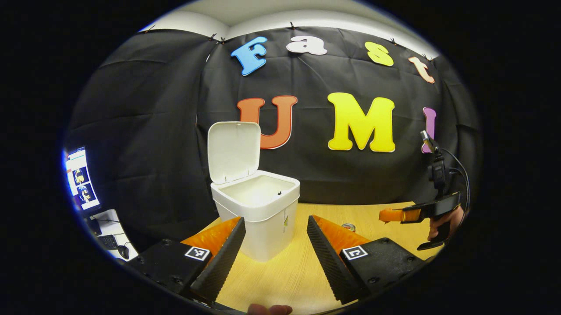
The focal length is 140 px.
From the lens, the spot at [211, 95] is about 661 mm away.
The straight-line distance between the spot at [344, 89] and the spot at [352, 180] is 511 mm.
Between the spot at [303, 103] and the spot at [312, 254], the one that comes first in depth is the spot at [312, 254].
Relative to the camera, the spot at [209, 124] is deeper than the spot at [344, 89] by 163 mm.
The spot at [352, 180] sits 624 mm from the camera.
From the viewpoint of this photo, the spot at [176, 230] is 596 mm away.
